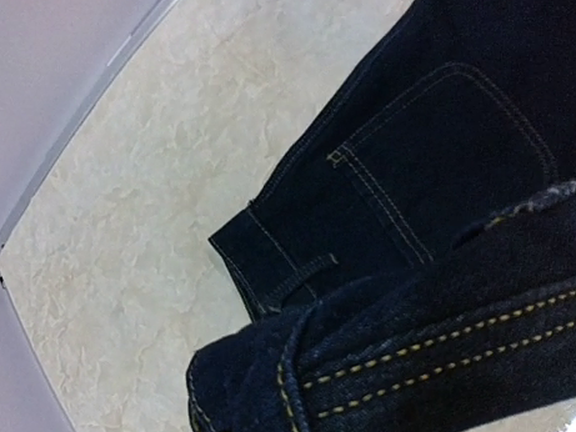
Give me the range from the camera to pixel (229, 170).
0.354 m
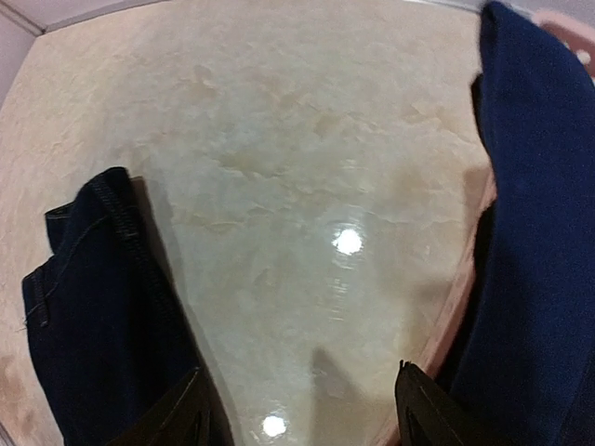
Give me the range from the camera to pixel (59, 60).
0.372 m
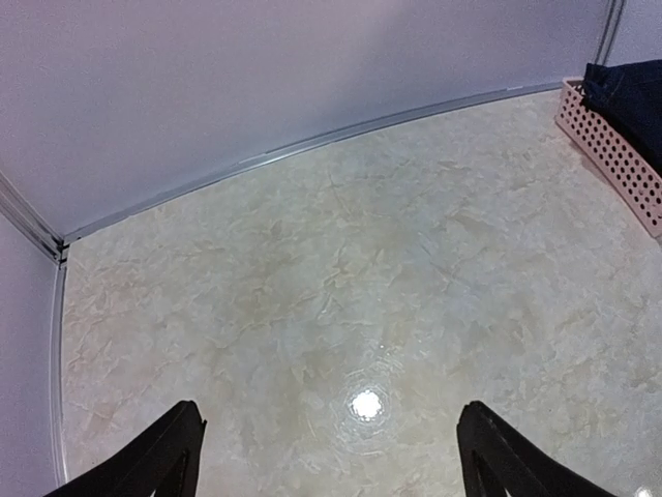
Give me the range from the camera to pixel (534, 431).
0.264 m
